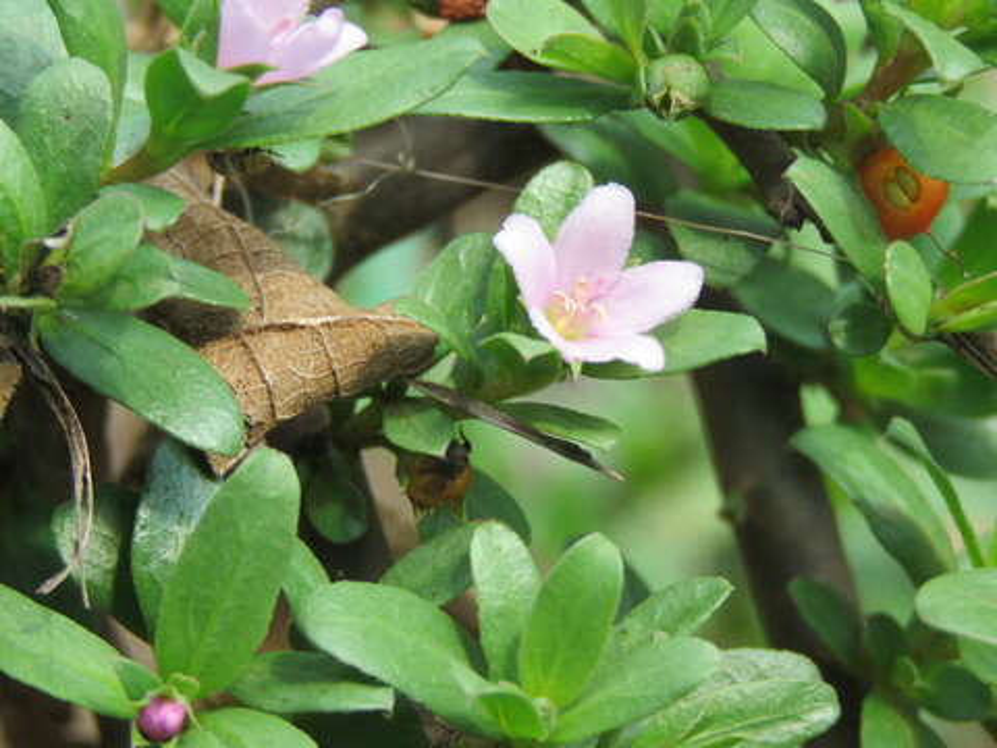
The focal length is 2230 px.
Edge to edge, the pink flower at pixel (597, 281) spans 1.6 cm.
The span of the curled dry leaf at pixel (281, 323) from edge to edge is 1.6 cm.
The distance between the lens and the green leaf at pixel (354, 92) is 16.7 cm.
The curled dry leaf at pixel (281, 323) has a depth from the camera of 17.3 cm.
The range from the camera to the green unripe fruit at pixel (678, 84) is 17.4 cm.
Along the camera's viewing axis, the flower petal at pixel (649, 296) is 17.0 cm out.
